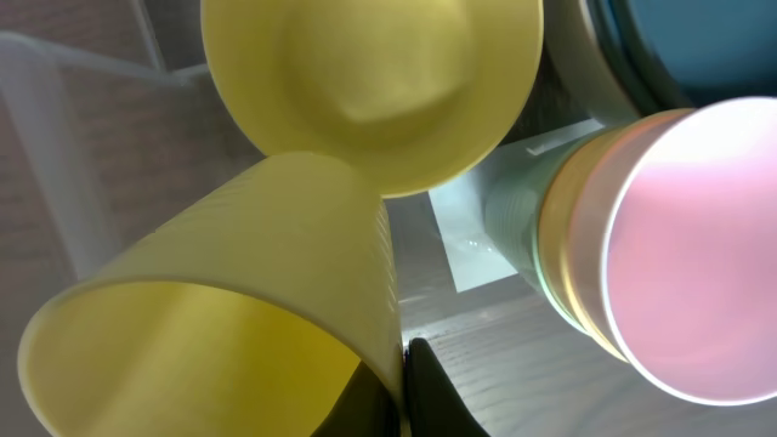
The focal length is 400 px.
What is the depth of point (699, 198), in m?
0.140
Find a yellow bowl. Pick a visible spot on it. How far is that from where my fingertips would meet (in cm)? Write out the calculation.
Where the fingertips would meet: at (387, 359), depth: about 9.5 cm
Yellow bowl: at (370, 85), depth: about 18.7 cm
Ahead = object depth - fingertip depth = 18.7 - 9.5 = 9.2 cm
Right of the fingertips: about -0.9 cm
Down from the fingertips: about -9.7 cm
Distance = sqrt(ahead^2 + right^2 + down^2) = sqrt(9.2^2 + (-0.9)^2 + (-9.7)^2) = 13.4 cm
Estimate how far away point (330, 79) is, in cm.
18.5
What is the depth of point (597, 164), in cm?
11.0
